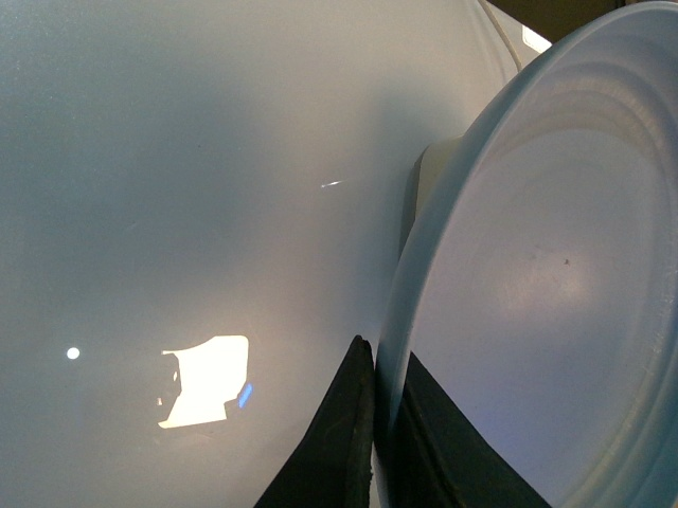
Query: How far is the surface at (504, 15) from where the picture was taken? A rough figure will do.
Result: 488 millimetres
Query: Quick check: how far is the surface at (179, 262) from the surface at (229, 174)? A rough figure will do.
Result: 88 millimetres
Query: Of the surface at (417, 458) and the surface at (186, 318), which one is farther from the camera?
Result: the surface at (186, 318)
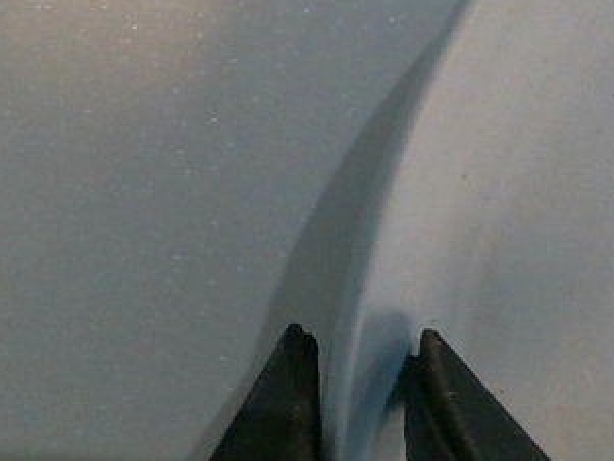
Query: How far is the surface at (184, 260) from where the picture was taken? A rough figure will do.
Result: 107 millimetres
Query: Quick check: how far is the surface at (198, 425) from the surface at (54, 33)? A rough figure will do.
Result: 55 millimetres
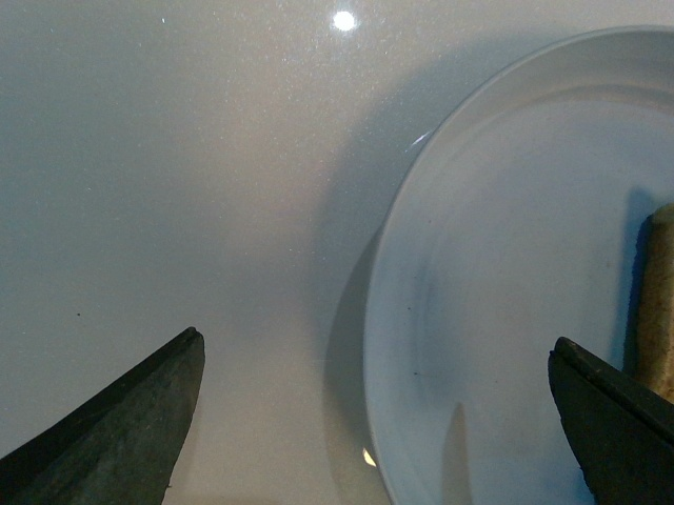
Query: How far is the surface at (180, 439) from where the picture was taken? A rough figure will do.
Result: 90 millimetres
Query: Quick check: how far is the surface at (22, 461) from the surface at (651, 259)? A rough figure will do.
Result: 177 millimetres
